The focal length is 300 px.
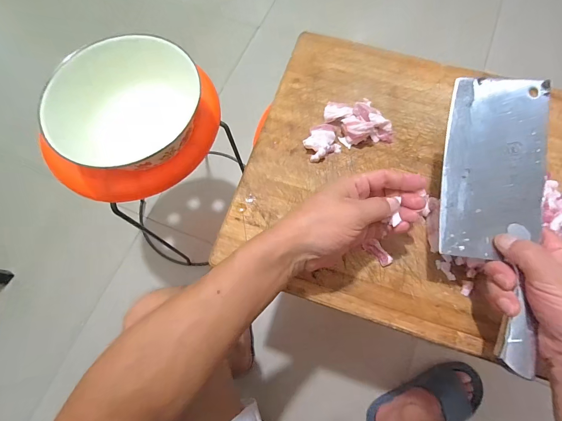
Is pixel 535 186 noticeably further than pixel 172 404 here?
Yes

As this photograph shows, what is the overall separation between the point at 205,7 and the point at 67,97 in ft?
3.085

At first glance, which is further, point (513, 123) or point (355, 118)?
point (355, 118)

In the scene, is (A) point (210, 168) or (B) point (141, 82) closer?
(B) point (141, 82)

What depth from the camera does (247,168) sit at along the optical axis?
0.401 metres

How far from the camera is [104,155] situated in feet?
1.179

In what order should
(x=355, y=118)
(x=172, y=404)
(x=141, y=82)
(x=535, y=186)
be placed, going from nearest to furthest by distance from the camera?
1. (x=172, y=404)
2. (x=535, y=186)
3. (x=355, y=118)
4. (x=141, y=82)

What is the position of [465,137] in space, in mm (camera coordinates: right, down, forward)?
(186, -73, 303)

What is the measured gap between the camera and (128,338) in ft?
0.834

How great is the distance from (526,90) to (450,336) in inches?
10.47

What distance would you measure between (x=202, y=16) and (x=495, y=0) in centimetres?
132.0

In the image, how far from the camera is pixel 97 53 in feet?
1.348

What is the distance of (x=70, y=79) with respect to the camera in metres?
0.391

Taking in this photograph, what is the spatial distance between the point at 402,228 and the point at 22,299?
1089 millimetres

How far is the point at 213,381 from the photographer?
379 mm

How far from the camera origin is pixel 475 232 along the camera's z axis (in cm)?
29.5

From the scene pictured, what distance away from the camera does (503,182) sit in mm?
295

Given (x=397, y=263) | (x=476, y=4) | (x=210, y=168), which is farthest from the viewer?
(x=476, y=4)

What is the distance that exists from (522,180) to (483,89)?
0.326 feet

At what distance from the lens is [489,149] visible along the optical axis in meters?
0.298

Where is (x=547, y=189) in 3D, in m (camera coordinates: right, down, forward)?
(0.325, -0.025, 0.368)

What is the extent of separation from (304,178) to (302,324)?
51.2 cm

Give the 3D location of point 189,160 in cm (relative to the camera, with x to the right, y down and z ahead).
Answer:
(-13.6, -7.4, 44.7)
